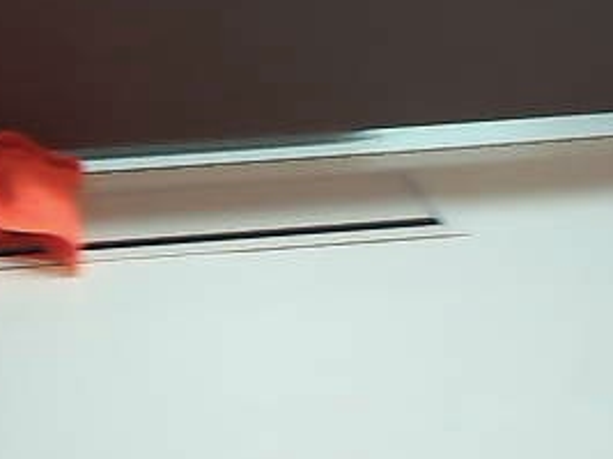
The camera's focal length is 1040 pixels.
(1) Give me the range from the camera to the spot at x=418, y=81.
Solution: Approximately 0.717 meters.
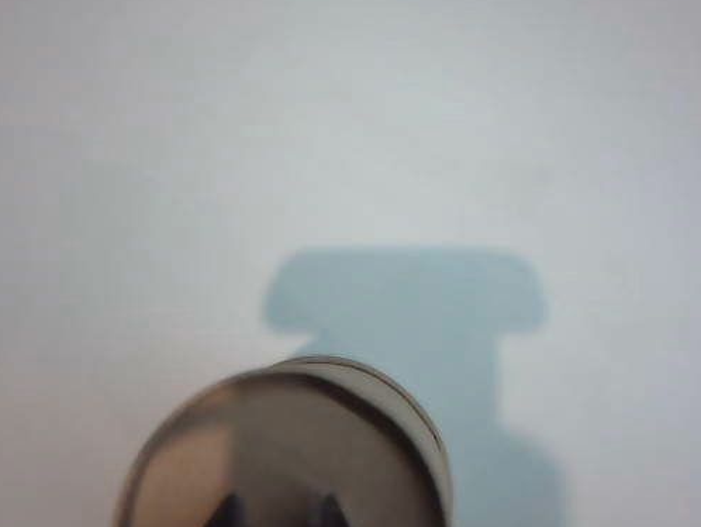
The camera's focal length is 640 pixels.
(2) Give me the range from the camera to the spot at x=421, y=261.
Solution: Approximately 0.204 meters.
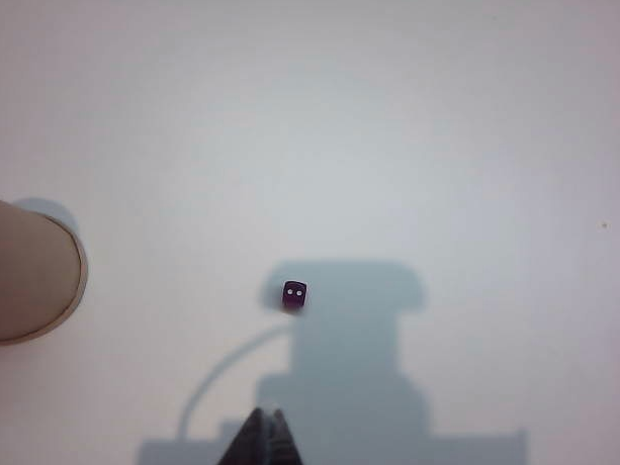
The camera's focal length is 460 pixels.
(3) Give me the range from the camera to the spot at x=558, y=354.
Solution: Approximately 0.252 meters.
